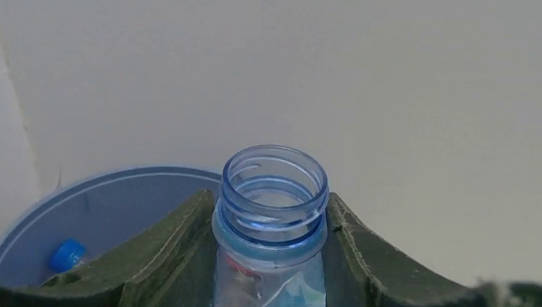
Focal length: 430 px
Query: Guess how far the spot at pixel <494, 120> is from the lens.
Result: 43.0 centimeters or so.
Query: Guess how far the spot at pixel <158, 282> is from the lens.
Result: 7.8 centimeters or so.
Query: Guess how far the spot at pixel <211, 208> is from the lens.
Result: 12.9 centimeters or so.
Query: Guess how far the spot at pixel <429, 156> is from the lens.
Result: 46.5 centimeters or so.
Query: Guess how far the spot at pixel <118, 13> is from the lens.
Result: 42.9 centimeters or so.
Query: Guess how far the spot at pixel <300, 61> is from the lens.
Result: 42.9 centimeters or so.
